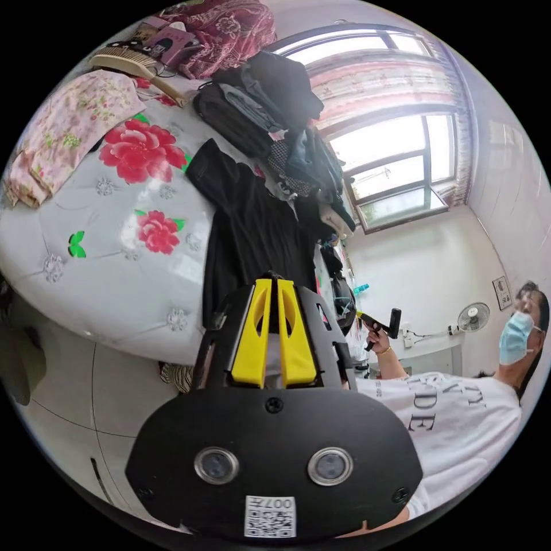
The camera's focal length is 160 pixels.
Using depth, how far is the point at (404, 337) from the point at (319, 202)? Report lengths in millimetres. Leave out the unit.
2061
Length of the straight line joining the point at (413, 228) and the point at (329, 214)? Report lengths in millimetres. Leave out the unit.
2161
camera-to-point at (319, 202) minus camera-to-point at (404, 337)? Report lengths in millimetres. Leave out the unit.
-800
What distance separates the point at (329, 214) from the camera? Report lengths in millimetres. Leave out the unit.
853
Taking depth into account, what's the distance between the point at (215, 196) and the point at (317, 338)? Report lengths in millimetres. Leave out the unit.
370
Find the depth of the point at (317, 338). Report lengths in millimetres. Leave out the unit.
77
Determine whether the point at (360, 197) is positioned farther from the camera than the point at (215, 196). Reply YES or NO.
YES
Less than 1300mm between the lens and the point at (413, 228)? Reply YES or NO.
NO
